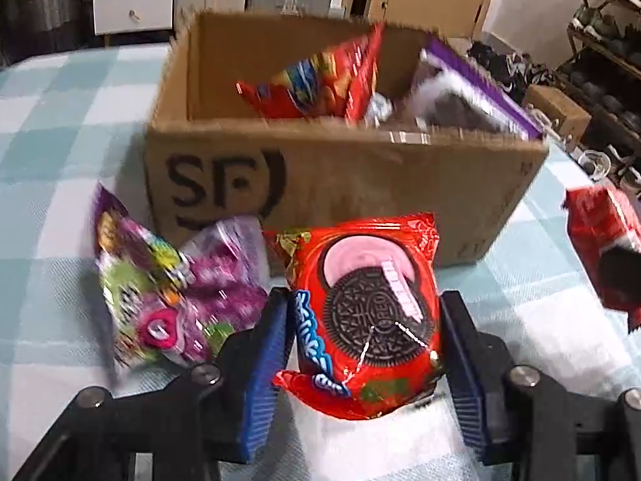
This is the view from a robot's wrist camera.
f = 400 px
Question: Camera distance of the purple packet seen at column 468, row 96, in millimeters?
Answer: The camera is 262 mm from the purple packet seen at column 468, row 96.

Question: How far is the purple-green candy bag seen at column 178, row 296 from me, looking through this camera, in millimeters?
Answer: Close to 187 mm.

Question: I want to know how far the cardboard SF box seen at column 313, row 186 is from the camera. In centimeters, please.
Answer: 20.9 cm, roughly.

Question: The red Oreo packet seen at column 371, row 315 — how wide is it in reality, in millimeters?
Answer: Something like 44 mm.

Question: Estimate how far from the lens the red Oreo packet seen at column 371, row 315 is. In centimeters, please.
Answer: Depth: 11.6 cm.

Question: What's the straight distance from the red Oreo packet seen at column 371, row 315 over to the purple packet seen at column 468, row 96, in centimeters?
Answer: Roughly 19.3 cm.

